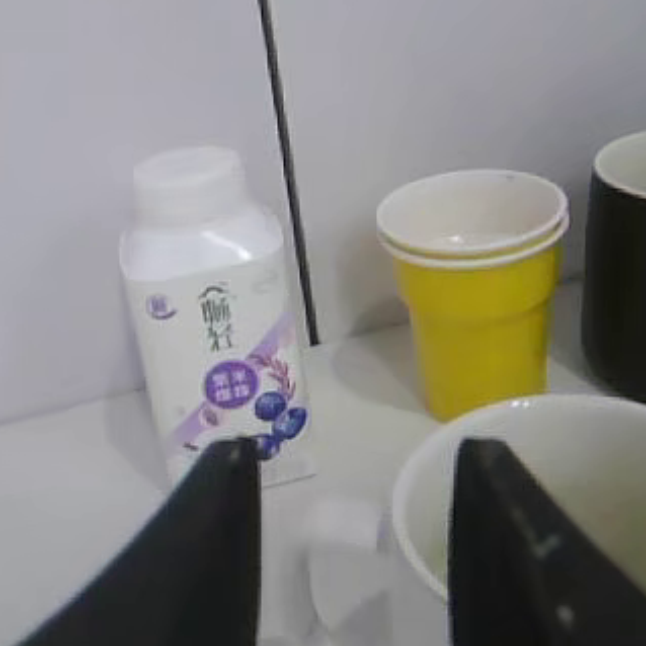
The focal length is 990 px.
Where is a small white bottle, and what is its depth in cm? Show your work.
Position in the image: (203, 260)
Opposite edges: (137, 330), (291, 306)
Apparent size = sqrt((291 - 137)^2 + (330 - 306)^2) = 156 px
True size ≈ 5.4 cm
Depth = focal length * true size / apparent size = 990 * 5.4 / 156 = 34.3 cm
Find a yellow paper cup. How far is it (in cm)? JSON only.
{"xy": [478, 310], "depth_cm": 36.0}
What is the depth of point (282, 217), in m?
0.438
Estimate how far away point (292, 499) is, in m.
0.365
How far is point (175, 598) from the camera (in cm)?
8.2
